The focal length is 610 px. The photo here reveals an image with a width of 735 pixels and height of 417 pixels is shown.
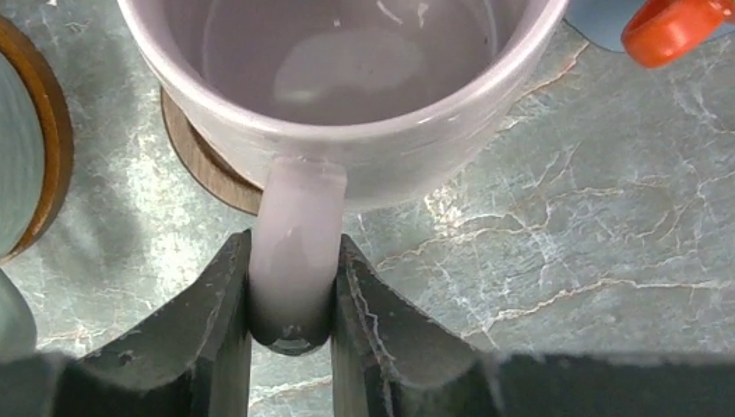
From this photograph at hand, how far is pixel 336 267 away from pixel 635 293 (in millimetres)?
157

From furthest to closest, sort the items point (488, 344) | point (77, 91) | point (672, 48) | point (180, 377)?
point (488, 344), point (77, 91), point (672, 48), point (180, 377)

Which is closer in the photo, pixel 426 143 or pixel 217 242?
pixel 426 143

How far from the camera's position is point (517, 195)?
225 millimetres

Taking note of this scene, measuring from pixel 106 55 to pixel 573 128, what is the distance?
17.0 centimetres

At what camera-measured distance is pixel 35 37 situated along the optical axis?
0.207m

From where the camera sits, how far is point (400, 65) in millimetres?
164

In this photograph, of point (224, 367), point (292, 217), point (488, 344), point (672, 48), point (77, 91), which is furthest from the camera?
point (488, 344)

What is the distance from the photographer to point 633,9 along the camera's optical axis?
208mm

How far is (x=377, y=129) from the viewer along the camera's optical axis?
0.349 feet

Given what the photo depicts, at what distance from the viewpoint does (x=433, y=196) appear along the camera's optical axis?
8.86 inches

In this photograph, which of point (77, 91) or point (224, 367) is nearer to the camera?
point (224, 367)

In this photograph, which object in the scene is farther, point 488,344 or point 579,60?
point 488,344

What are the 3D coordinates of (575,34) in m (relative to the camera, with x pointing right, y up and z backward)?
(0.070, 0.059, -0.211)

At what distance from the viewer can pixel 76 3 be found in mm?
205

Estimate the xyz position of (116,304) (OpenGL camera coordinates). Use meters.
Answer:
(-0.101, -0.039, -0.235)

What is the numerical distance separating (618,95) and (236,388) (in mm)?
169

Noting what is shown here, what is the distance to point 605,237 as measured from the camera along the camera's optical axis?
0.230 meters

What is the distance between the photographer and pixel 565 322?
23.8 cm

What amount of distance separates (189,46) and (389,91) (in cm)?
5.4

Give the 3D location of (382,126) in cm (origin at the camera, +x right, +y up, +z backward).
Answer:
(0.2, 1.4, -10.6)

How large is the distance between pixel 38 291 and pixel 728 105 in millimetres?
266

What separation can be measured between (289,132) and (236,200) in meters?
0.123
